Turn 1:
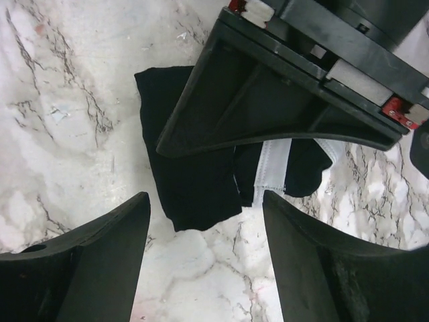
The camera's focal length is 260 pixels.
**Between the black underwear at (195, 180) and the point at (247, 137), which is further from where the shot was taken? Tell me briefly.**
I'd go with the black underwear at (195, 180).

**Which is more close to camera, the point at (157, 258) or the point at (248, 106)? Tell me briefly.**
That's the point at (248, 106).

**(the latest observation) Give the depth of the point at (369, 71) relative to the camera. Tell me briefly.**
It's roughly 10.0 cm from the lens.

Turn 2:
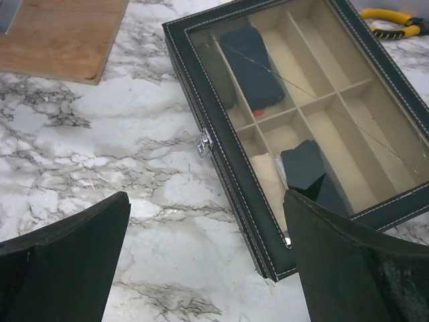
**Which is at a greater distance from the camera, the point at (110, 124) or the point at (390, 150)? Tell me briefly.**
The point at (110, 124) sits farther back.

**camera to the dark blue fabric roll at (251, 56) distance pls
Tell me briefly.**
35.7 cm.

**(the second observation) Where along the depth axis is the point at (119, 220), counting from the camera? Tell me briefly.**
13.3 cm, roughly.

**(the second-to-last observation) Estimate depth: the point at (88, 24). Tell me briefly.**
Around 15.8 cm.

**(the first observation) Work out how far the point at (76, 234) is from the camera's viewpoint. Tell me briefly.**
Approximately 8.8 cm.

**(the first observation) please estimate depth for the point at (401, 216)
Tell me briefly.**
Estimated at 23.9 cm.

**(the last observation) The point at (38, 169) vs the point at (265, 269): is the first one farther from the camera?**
Yep

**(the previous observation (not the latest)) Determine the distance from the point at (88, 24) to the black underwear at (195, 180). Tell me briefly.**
11.7 cm

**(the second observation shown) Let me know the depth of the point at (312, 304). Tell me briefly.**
Depth: 10.7 cm.

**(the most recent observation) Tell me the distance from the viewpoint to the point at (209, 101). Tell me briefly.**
Maybe 30.4 cm.

